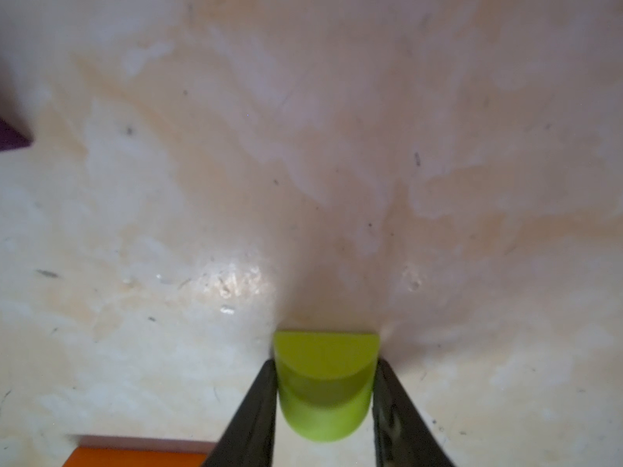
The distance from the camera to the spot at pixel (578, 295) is 3in.
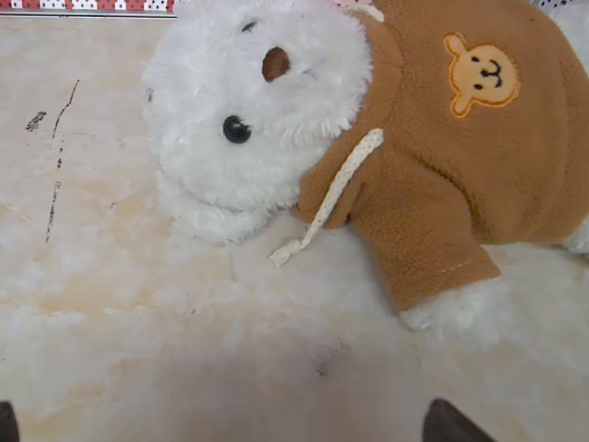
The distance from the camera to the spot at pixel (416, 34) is 8in.
